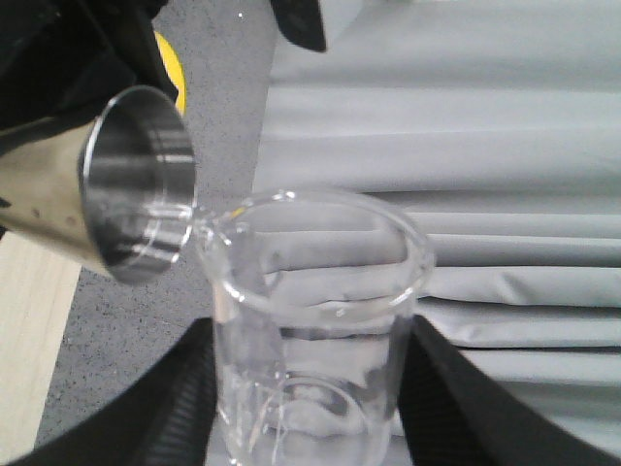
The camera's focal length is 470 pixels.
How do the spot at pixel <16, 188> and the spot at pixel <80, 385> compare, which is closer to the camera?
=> the spot at pixel <16, 188>
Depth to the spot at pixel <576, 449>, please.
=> 6.4 cm
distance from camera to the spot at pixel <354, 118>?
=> 72.0 cm
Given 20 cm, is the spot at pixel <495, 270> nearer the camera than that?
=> no
